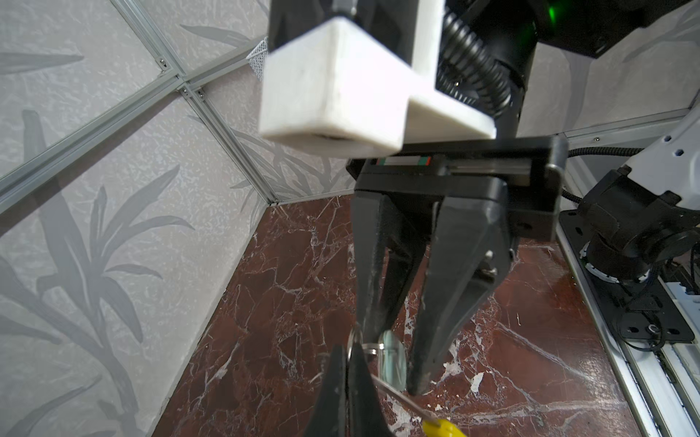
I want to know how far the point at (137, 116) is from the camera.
The distance from the camera to the point at (137, 116) is 518 mm.
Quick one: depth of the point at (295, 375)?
The point at (295, 375) appears at a camera distance of 423 mm.
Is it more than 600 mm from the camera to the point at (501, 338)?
no
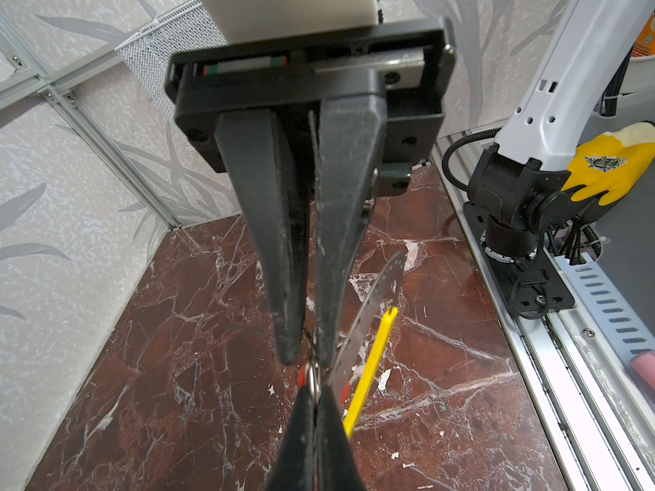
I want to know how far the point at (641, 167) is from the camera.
The distance from the camera to the point at (641, 167) is 397 mm.
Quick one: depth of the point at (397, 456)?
The point at (397, 456) appears at a camera distance of 302 mm.
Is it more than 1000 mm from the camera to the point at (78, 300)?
no
